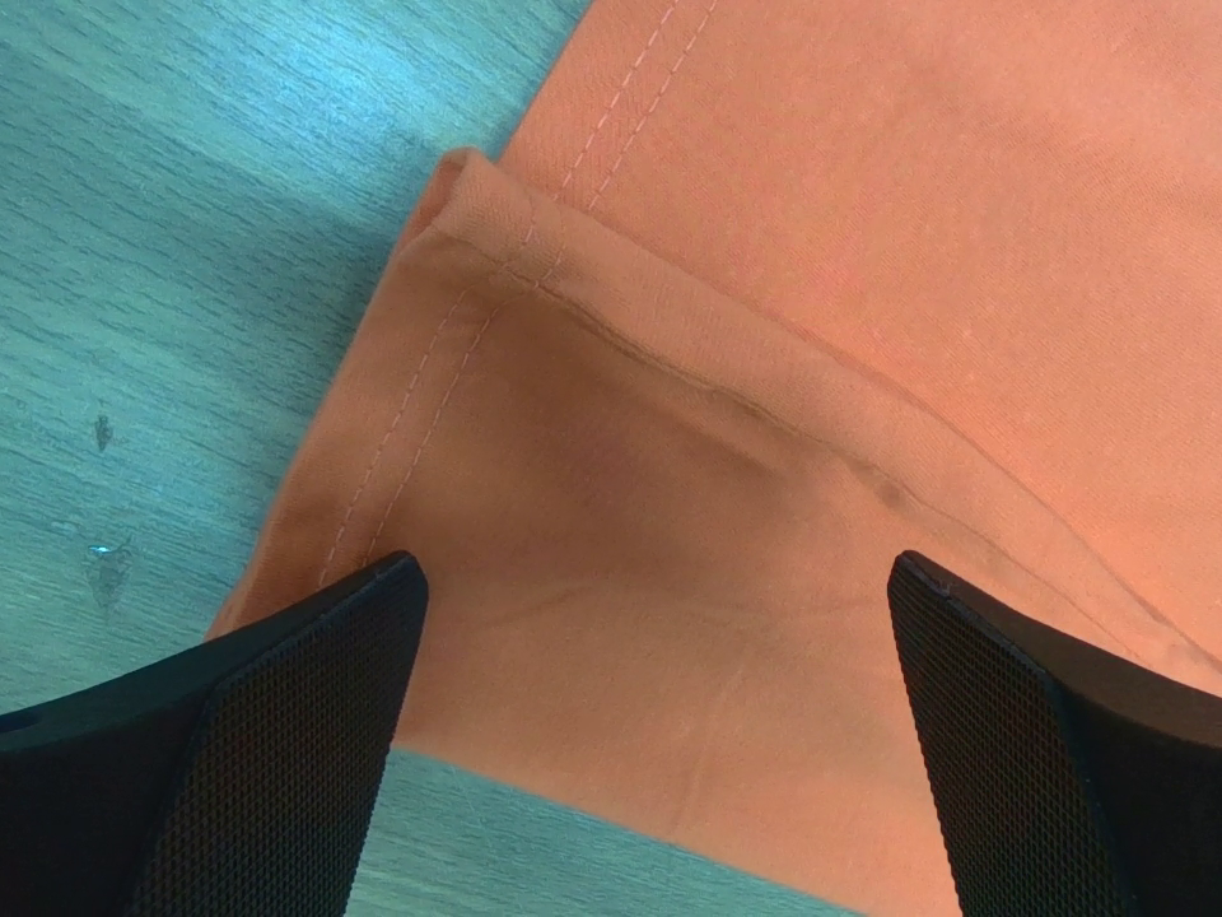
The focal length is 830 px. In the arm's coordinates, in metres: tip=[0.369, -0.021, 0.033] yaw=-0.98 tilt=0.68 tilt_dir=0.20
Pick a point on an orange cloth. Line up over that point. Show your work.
Orange cloth: at (990, 284)
Going straight down, the gripper lands at: (631, 541)
Error right in the picture ≈ 0.077 m
Error up in the picture ≈ 0.051 m
Picture right, in the arm's axes = (cos(yaw), sin(yaw)) = (cos(-0.98), sin(-0.98)) = (0.557, -0.830)
Picture up, in the arm's axes = (-sin(yaw), cos(yaw)) = (0.830, 0.557)
Move = error right × picture right + error up × picture up = 0.077 × (0.557, -0.830) + 0.051 × (0.830, 0.557) = (0.085, -0.036) m
Goal = tip + move = (0.369, -0.021) + (0.085, -0.036) = (0.454, -0.057) m
Distance to move = √(0.085² + (-0.036)²) = 0.092 m
Lined up before moving (within 0.02 m)? 0.092 ≥ 0.02, so no
